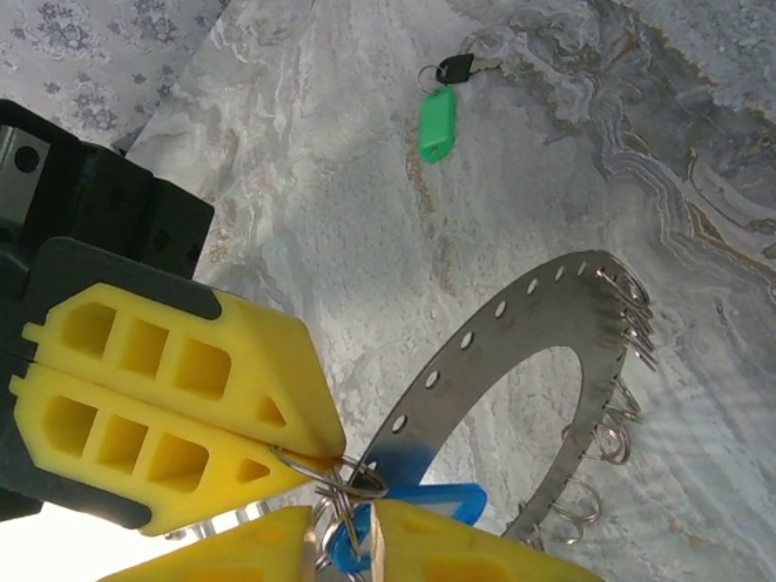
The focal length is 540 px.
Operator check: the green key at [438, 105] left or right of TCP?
Right.
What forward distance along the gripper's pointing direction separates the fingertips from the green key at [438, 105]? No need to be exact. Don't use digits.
Eleven inches.
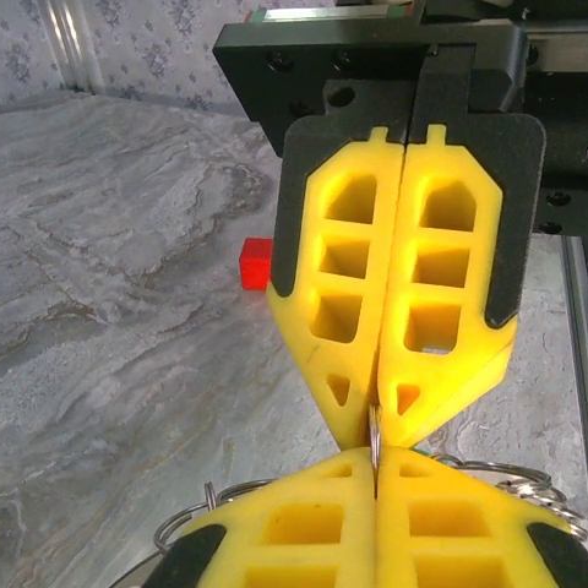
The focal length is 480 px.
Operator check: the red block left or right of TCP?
Left.
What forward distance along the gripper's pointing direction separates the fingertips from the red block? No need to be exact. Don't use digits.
Eleven inches.
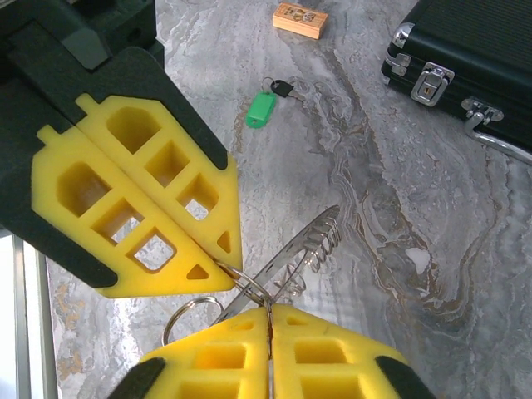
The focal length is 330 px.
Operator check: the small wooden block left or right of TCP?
Right.
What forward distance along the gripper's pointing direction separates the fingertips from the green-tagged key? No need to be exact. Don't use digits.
Eleven inches.
